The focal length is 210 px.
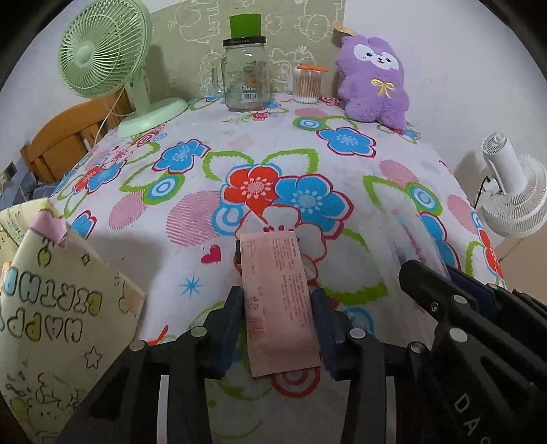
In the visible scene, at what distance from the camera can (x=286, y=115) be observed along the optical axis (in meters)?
0.297

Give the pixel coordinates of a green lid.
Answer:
(245, 26)

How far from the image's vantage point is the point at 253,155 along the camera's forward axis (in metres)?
0.221

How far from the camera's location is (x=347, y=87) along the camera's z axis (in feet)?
0.911

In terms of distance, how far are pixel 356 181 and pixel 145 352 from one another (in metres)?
0.211

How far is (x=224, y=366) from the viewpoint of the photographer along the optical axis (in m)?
0.067

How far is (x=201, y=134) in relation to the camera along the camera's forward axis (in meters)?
0.265

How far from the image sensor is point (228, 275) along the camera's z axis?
0.446 ft

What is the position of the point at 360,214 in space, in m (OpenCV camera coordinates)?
(0.071, -0.020, 0.167)

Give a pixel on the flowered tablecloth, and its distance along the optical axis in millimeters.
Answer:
[308, 164], 210 millimeters

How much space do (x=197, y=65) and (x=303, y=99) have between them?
0.880 ft

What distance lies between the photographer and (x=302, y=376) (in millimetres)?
98

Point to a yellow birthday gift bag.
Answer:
(51, 307)

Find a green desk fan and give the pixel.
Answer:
(106, 51)

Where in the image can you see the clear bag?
(414, 232)

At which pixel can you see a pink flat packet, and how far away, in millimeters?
[279, 301], 116 millimeters

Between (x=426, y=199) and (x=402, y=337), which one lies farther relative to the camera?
(x=426, y=199)

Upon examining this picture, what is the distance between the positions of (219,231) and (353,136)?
0.750ft

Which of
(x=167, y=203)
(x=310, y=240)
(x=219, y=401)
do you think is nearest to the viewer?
(x=219, y=401)

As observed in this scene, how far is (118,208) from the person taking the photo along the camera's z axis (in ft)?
0.588

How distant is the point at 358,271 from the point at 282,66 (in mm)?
449

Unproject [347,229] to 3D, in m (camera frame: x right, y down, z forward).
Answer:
(0.056, -0.007, 0.158)
